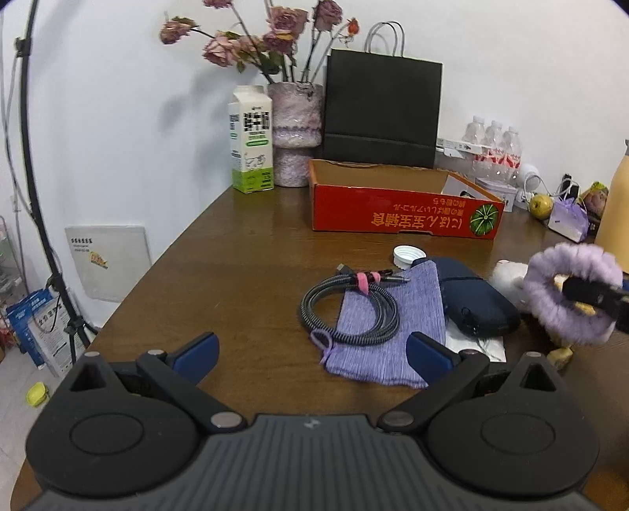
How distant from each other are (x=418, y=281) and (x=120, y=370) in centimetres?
26.4

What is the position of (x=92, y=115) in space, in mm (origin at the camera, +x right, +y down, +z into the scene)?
(-700, -467, 649)

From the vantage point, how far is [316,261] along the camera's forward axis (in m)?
0.358

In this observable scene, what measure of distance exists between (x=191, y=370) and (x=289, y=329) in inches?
5.72

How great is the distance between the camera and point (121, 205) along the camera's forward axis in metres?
0.800

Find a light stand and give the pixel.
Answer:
(28, 165)

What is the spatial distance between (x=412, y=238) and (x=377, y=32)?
1.807 ft

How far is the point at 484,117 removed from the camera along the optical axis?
631 millimetres

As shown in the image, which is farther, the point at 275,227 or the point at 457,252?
the point at 275,227

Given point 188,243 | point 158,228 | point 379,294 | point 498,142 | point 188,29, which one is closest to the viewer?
point 379,294

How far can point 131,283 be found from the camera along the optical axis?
36.68 inches

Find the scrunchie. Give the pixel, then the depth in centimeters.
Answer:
(542,298), 17.7 centimeters

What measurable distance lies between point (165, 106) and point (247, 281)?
660 mm

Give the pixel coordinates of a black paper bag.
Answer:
[381, 110]

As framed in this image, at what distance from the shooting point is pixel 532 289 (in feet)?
0.597

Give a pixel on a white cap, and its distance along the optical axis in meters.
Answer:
(409, 253), 0.348 meters

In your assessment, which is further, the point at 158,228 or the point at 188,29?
the point at 158,228

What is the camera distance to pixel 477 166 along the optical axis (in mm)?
650

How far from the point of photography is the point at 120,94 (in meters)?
0.627

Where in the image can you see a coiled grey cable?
(349, 310)

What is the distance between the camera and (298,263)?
1.152ft

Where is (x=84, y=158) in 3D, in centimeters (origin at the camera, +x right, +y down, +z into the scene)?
(-76.5, -34.8, 71.7)

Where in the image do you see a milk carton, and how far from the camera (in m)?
(251,142), 0.558 m
